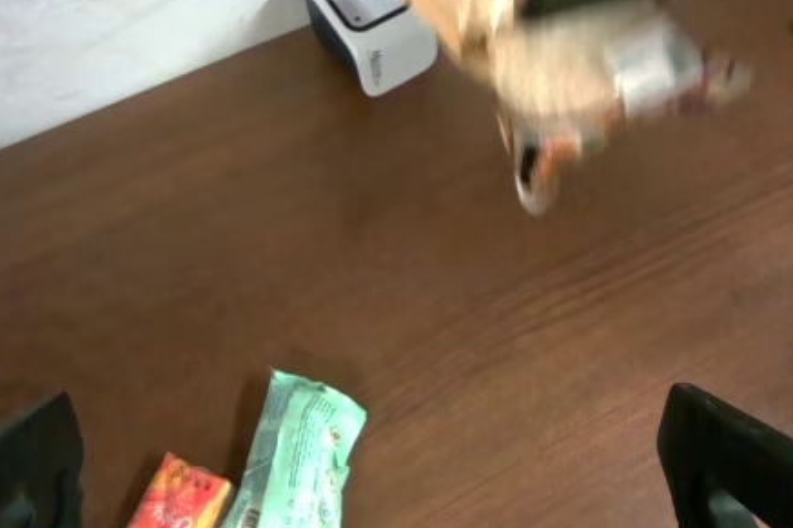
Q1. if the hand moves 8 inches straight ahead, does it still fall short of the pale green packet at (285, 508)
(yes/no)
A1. No

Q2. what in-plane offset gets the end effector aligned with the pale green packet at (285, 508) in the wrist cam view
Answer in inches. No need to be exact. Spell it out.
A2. Left by two inches and down by nine inches

